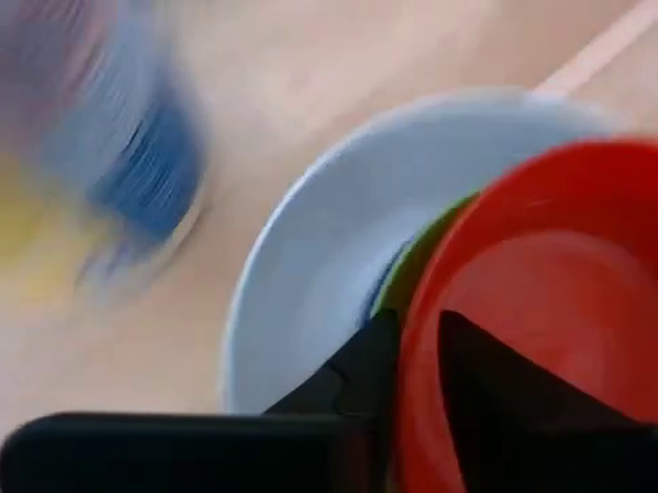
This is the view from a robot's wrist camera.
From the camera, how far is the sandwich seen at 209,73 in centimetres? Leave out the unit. no sandwich in view
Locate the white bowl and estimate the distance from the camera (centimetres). 329,234, 16.9 cm
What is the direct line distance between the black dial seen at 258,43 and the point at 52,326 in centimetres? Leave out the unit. no black dial in this image
